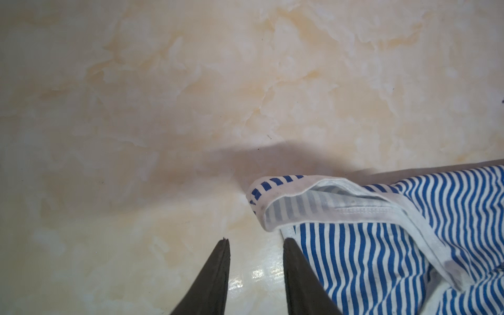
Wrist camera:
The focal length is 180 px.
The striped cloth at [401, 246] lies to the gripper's right.
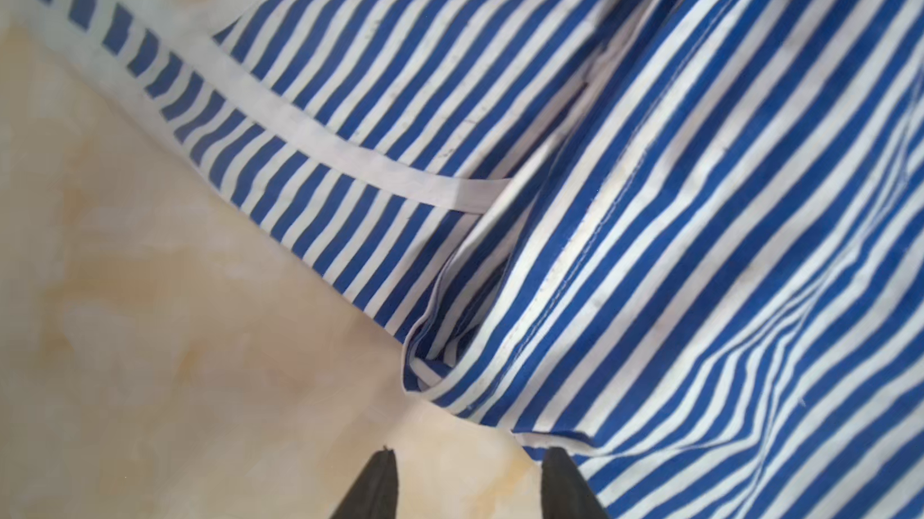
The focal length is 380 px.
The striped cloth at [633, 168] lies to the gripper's right.
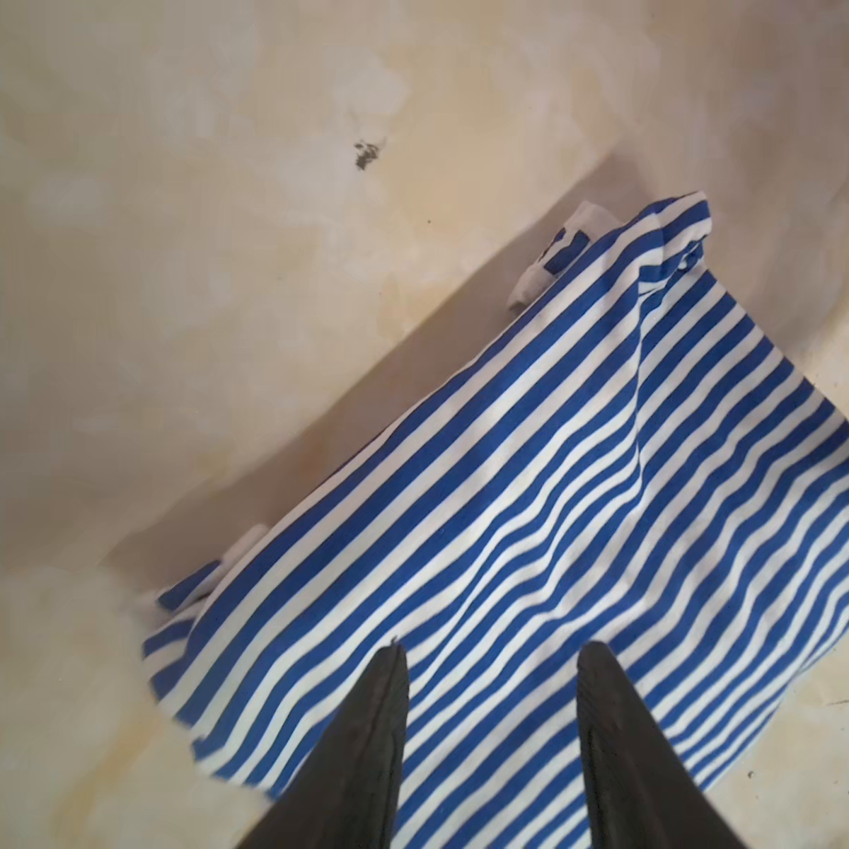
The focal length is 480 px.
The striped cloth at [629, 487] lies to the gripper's right.
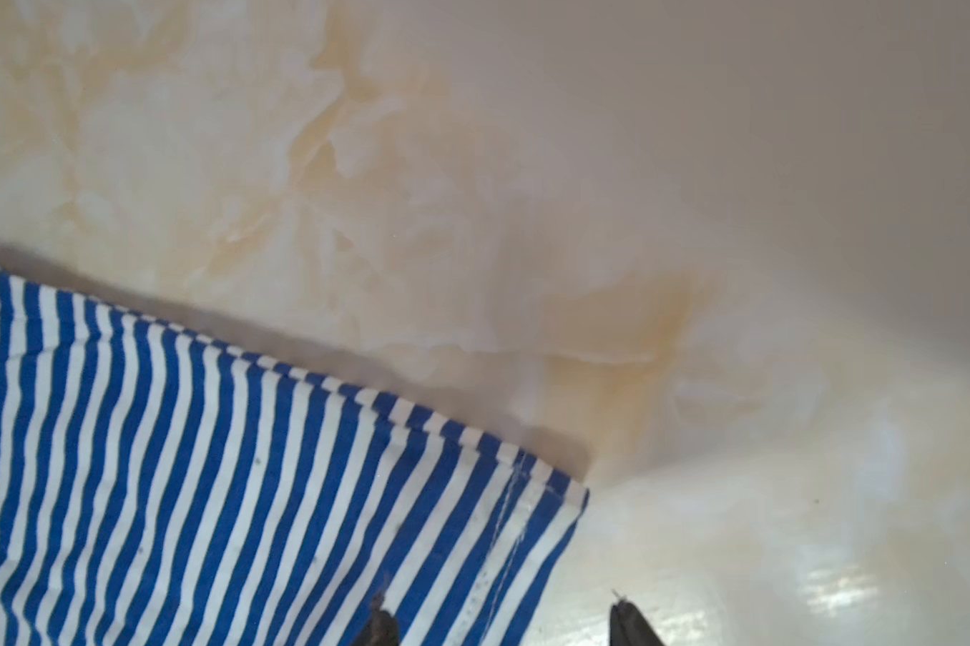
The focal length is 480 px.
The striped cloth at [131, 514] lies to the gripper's left.
